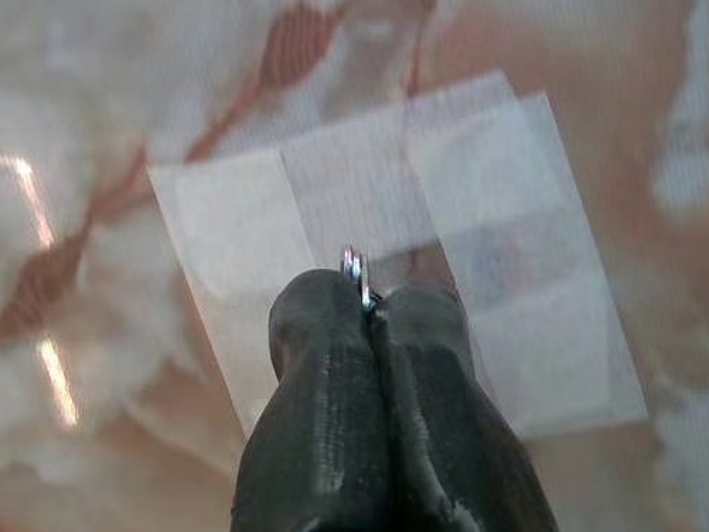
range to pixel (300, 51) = 5 inches
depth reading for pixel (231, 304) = 6 inches
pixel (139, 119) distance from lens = 6 inches
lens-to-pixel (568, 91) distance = 5 inches
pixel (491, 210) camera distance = 6 inches
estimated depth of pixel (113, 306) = 6 inches
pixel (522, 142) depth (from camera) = 6 inches
